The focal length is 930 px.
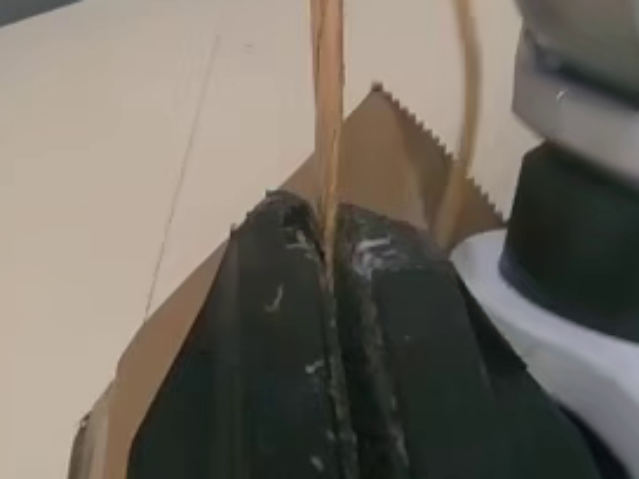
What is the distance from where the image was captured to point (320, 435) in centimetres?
6.4

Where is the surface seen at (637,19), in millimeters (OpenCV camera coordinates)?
(46, -32, 137)

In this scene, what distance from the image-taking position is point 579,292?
0.163 meters

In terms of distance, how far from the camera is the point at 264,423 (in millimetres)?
64

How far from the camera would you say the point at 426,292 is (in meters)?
0.075

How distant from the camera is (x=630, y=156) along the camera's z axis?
14.8 cm

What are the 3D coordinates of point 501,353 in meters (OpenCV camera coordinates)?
(0.013, 0.008, 0.071)

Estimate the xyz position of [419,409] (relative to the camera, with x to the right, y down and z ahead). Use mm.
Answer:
(7, 11, 65)

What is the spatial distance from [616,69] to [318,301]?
0.302 feet

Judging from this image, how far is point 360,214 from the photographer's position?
0.282 ft

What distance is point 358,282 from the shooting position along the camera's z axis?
0.250ft

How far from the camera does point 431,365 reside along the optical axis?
68 millimetres

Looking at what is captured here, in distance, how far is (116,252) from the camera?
411 millimetres
